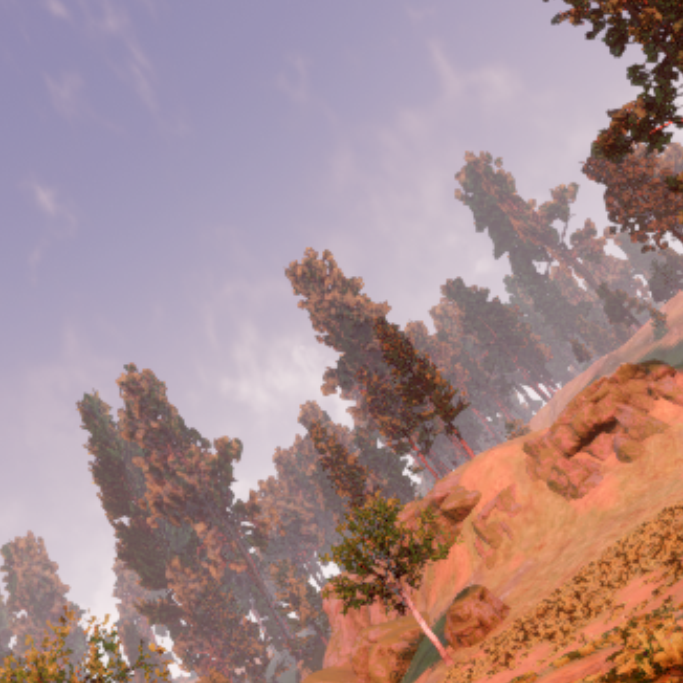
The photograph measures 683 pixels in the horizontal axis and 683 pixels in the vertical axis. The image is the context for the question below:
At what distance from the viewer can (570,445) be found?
50440mm

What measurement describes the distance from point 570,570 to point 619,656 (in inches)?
1129

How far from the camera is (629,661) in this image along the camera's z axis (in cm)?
981

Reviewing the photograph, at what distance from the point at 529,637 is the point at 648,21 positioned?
105 ft

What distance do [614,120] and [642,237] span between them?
36372mm

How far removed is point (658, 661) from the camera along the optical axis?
333 inches

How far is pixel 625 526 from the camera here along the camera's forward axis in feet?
122

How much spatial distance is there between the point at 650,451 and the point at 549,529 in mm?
8310

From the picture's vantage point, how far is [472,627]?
36856 mm

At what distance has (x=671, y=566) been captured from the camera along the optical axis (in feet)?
90.9

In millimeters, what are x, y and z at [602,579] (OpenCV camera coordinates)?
(12395, 11627, 32269)

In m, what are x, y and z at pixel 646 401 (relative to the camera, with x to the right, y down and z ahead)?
(21.20, 4.57, 48.68)

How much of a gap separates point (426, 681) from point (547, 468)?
1965 centimetres

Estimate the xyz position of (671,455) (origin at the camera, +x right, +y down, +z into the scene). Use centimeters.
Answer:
(2004, 732, 4226)

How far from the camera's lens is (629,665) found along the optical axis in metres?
9.57

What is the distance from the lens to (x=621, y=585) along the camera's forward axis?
29.8m

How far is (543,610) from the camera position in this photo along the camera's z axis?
1342 inches

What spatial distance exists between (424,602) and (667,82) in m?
41.6
